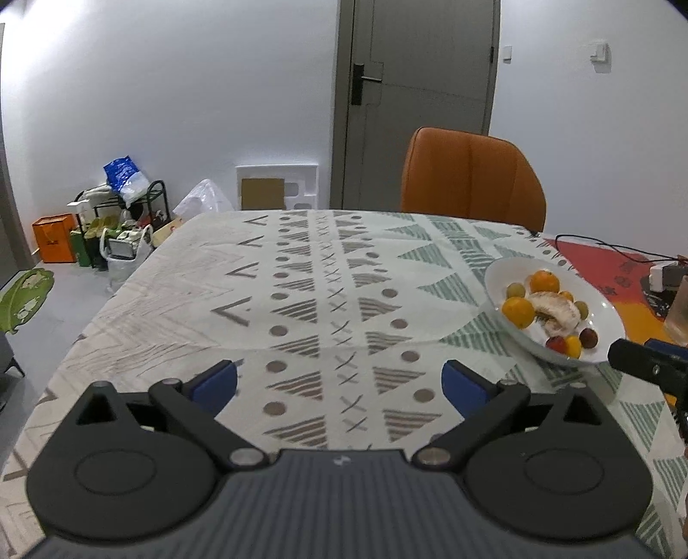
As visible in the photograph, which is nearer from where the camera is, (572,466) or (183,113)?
(572,466)

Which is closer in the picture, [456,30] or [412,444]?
[412,444]

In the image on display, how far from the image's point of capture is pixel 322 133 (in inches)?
61.95

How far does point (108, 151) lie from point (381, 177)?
67.53 inches

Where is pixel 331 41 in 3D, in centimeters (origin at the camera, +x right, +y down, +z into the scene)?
(-5.0, -126.1, 129.0)

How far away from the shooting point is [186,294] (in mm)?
353

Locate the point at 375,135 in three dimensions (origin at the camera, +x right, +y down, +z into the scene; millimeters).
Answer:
(187, -822, 1589)

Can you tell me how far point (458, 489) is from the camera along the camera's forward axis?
4.8cm

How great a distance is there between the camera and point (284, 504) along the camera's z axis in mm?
46

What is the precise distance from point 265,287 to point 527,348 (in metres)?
0.30

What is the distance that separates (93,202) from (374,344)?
2001mm

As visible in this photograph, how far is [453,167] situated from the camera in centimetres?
79.2

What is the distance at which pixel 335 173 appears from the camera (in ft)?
5.59

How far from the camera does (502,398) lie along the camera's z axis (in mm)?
82

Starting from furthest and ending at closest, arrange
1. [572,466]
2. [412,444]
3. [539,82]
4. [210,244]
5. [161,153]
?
[161,153] → [539,82] → [210,244] → [412,444] → [572,466]

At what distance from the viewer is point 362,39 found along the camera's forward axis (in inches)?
50.60

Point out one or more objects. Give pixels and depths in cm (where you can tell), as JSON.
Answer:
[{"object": "rack", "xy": [160, 190], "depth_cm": 161.4}, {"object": "patterned tablecloth", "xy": [310, 301], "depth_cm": 34.9}, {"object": "white plate", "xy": [611, 318], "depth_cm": 30.4}, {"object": "glass", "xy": [680, 314]}]

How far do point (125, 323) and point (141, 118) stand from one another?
176.4 centimetres
